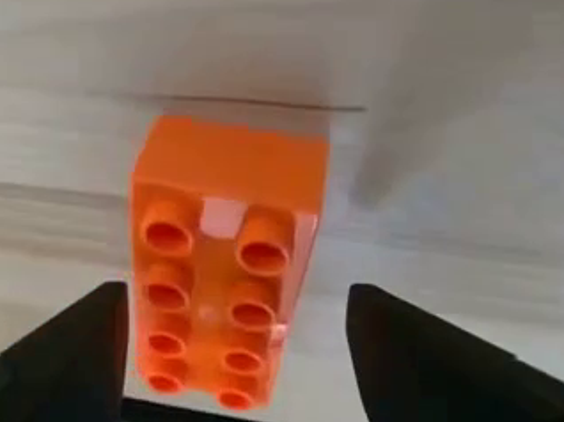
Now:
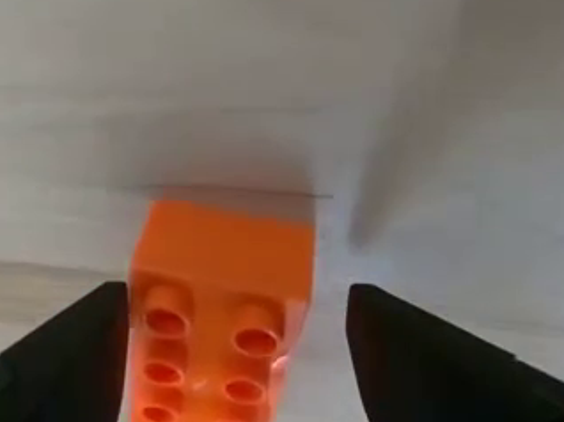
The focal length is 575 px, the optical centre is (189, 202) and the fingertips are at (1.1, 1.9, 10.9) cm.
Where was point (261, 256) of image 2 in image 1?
[272, 168]
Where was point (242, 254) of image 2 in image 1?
[251, 166]
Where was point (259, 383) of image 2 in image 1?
[268, 306]
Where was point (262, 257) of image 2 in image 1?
[273, 169]
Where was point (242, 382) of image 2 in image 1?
[250, 305]
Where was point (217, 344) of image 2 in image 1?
[223, 264]
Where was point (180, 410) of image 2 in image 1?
[186, 339]
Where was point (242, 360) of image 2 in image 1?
[249, 280]
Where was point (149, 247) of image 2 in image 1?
[152, 159]
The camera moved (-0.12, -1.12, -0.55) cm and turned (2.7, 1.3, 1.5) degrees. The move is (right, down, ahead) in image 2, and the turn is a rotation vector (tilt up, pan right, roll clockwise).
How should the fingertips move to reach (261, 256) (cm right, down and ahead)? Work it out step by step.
In image 1: (272, 168)
Lens distortion: small
Without the rotation = (272, 168) rotated by (-2.7, -1.3, -1.5) degrees = (258, 193)
Disparity in y = 193 - 256 = -63 px
Pixels from centre = 193 - 202 = -9 px
Depth = (focal length * move down - pixels from centre * move ahead) / disparity = (575 * (-1.12) - (-9) * (-0.55)) / (-63) = (-644 - 4.95) / (-63) = -648.95 / (-63) = 10.3 cm
Right of the camera = (x - centre x) * depth / focal length = (261 - 189) * 10.3 / 575 = 1.3 cm
Down from the camera = (y - centre y) * depth / focal length = (256 - 202) * 10.3 / 575 = 1.0 cm
Offset = (right, down, depth) - fingertips = (1.3, 1.0, 10.3) - (1.1, 1.9, 10.9) = (0.2, -0.9, -0.6) cm
Between the fingers? maybe
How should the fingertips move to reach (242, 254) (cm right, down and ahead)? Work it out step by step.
In image 1: (251, 166)
Lens distortion: small
Without the rotation = (251, 166) rotated by (-2.7, -1.3, -1.5) degrees = (237, 192)
Disparity in y = 192 - 254 = -62 px
Pixels from centre = 192 - 202 = -10 px
Depth = (focal length * move down - pixels from centre * move ahead) / disparity = (575 * (-1.12) - (-10) * (-0.55)) / (-62) = (-644 - 5.5) / (-62) = -649.5 / (-62) = 10.5 cm
Right of the camera = (x - centre x) * depth / focal length = (242 - 189) * 10.5 / 575 = 1.0 cm
Down from the camera = (y - centre y) * depth / focal length = (254 - 202) * 10.5 / 575 = 0.9 cm
Offset = (right, down, depth) - fingertips = (1.0, 0.9, 10.5) - (1.1, 1.9, 10.9) = (-0.1, -1.0, -0.4) cm
Between the fingers? yes
